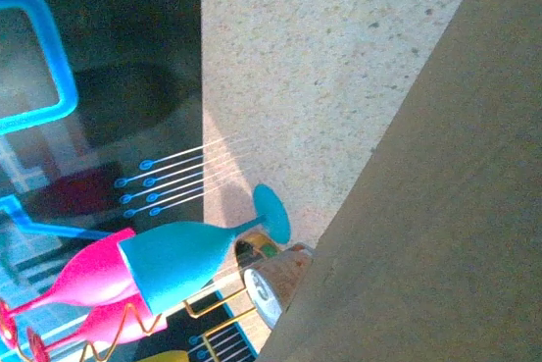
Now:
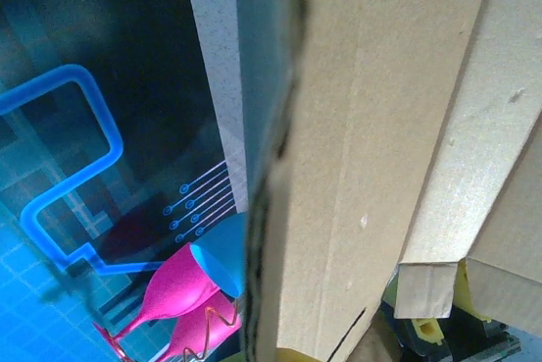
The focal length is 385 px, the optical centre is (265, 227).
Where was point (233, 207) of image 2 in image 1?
[200, 196]
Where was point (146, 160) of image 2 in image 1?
[104, 124]
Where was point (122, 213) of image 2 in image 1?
[62, 173]
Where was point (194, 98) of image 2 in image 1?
[180, 71]
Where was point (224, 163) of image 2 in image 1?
[201, 149]
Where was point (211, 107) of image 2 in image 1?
[198, 86]
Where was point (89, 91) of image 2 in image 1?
[42, 27]
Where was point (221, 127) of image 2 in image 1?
[205, 111]
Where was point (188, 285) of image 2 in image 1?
[110, 279]
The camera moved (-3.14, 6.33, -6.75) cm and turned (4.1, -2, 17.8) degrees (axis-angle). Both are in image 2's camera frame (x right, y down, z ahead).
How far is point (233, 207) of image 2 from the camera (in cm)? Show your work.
Same point in image 1: (200, 196)
Lens distortion: small
Corrected for the turn = (200, 196) rotated by (-4.1, 2, -17.8) degrees = (212, 242)
Parallax in y = 242 - 207 = 35 px
Pixels from centre = 242 - 227 = 15 px
Depth = (focal length × move down - pixels from centre × move ahead) / parallax = (385 × 6.33 - 15 × (-6.75)) / 35 = (2437.05 - (-101.25)) / 35 = 2538.3 / 35 = 72.5 cm
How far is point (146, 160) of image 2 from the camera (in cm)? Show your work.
Same point in image 1: (104, 124)
Lens distortion: small
Corrected for the turn = (104, 124) rotated by (-4.1, 2, -17.8) degrees = (102, 204)
Parallax in x = 102 - 146 = -44 px
Pixels from centre = 102 - 265 = -163 px
Depth = (focal length × move right - pixels from centre × move ahead) / parallax = (385 × (-3.14) - (-163) × (-6.75)) / (-44) = (-1208.9 - 1100.25) / (-44) = -2309.15 / (-44) = 52.5 cm
